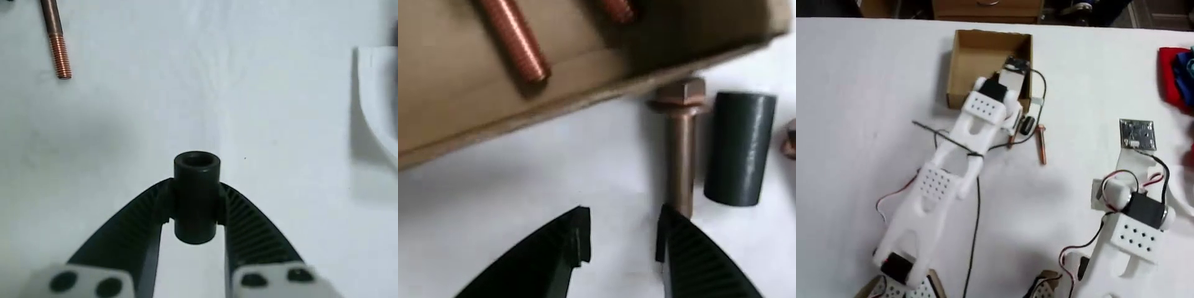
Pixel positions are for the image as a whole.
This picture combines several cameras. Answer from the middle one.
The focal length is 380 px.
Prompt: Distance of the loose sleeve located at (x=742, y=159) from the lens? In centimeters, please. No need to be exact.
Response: 11 cm.

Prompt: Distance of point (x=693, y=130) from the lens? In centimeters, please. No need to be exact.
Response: 12 cm.

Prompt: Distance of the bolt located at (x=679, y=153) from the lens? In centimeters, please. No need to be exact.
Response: 12 cm.

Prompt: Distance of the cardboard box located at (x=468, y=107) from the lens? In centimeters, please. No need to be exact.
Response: 12 cm.

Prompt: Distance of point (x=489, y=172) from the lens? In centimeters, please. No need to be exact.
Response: 13 cm.

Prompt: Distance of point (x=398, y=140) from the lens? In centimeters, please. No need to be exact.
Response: 13 cm.

